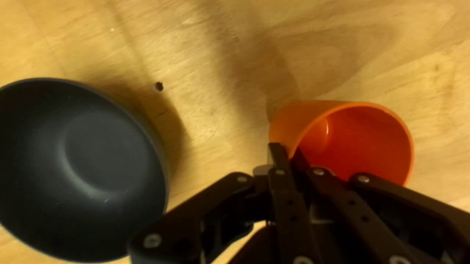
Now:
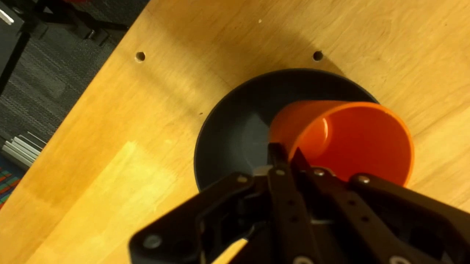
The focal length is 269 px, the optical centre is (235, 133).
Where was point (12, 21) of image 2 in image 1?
out of view
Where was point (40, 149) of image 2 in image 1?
out of view
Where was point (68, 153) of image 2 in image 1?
out of view
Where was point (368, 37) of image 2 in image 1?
[207, 90]
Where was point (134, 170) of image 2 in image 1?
out of view
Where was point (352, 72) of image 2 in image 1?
[186, 115]
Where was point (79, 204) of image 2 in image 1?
out of view
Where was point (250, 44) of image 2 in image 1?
[97, 46]
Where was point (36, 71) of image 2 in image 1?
out of view
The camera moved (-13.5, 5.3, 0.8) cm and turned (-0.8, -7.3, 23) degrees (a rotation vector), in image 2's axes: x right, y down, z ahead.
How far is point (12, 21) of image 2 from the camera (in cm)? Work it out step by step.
Match in image 1: out of view, so can't triangulate
Depth: about 24.5 cm
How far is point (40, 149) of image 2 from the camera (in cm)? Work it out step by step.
Match in image 1: out of view, so can't triangulate
Depth: about 122.7 cm
